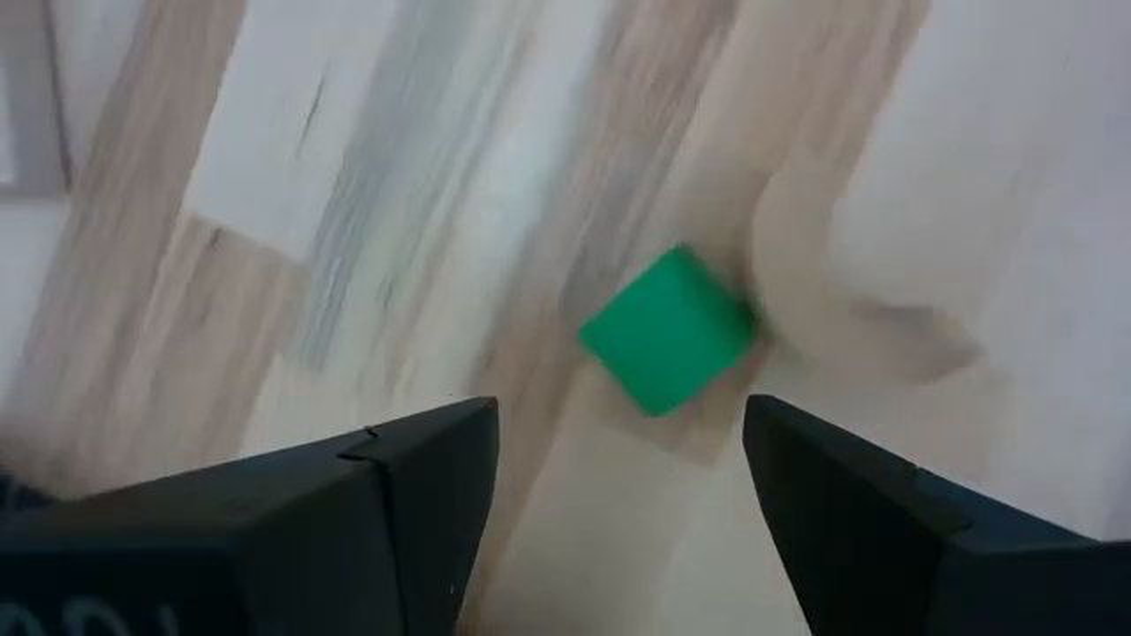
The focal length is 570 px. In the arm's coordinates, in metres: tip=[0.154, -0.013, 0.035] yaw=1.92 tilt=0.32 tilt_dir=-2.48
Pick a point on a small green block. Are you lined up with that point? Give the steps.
Small green block: pixel (668, 333)
Where the gripper would land: (626, 392)
Error right in the image ≈ 0.010 m
Error up in the image ≈ 0.016 m
Image right, in the arm's axes = (cos(yaw), sin(yaw)) = (cos(1.92), sin(1.92)) = (-0.342, 0.940)
Image up, in the arm's axes = (-sin(yaw), cos(yaw)) = (-0.940, -0.342)
Move = error right * image right + error up * image up = 0.010 * (-0.342, 0.940) + 0.016 * (-0.940, -0.342) = (-0.018, 0.004) m
Goal = tip + move = (0.154, -0.013) + (-0.018, 0.004) = (0.136, -0.009) m
Distance to move = sqrt((-0.018)^2 + 0.004^2) = 0.018 m
Lined up (within 0.02 m)? 0.018 < 0.02, so yes
